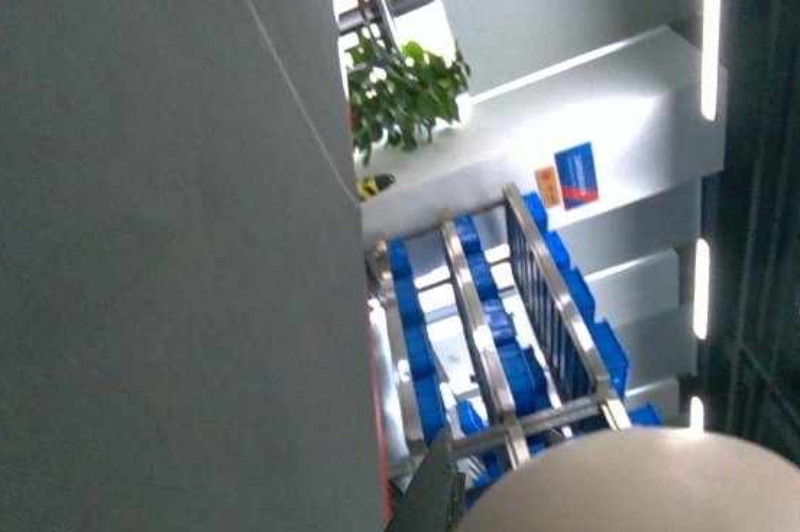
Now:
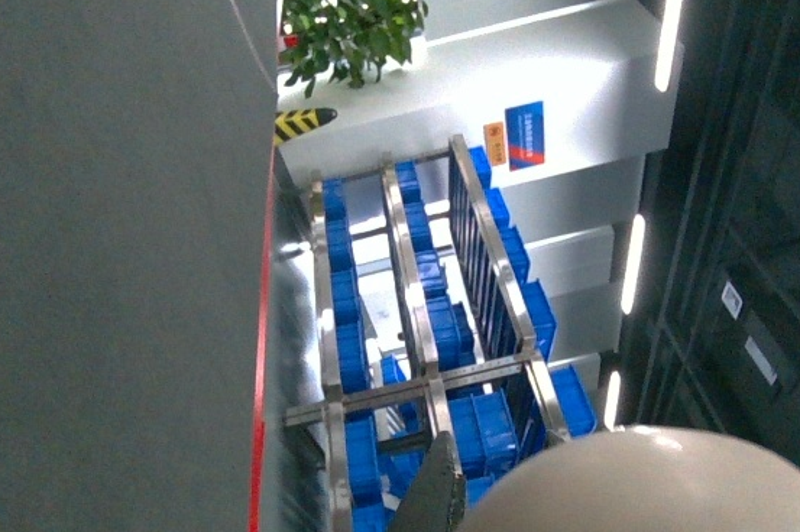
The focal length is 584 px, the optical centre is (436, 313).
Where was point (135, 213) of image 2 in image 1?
[294, 369]
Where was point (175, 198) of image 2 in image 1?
[313, 343]
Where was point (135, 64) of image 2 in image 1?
[277, 247]
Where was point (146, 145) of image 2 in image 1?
[292, 309]
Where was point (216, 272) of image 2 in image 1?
[343, 393]
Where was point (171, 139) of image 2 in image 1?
[304, 295]
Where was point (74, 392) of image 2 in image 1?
[287, 521]
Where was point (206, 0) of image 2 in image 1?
[306, 158]
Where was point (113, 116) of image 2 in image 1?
[273, 298]
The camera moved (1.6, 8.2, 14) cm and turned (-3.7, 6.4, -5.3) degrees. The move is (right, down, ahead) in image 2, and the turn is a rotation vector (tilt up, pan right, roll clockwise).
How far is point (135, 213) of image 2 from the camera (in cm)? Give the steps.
Match in image 1: (294, 369)
Lens distortion: small
With the camera's turn undone = (294, 369) rotated by (3.7, -6.4, 5.3) degrees = (220, 316)
Shift in y = 316 - 213 = 103 px
Pixels from centre = 316 - 313 = 3 px
Depth = (focal length × move down - pixels from centre × move ahead) / shift = (584 × 8.2 - 3 × 14) / 103 = (4788.8 - 42) / 103 = 4746.8 / 103 = 46.1 cm
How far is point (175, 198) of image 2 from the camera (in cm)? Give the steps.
Match in image 1: (313, 343)
Lens distortion: small
With the camera's turn undone = (313, 343) rotated by (3.7, -6.4, 5.3) degrees = (243, 291)
Shift in y = 291 - 198 = 93 px
Pixels from centre = 291 - 313 = -22 px
Depth = (focal length × move down - pixels from centre × move ahead) / shift = (584 × 8.2 - (-22) × 14) / 93 = (4788.8 - (-308)) / 93 = 5096.8 / 93 = 54.8 cm
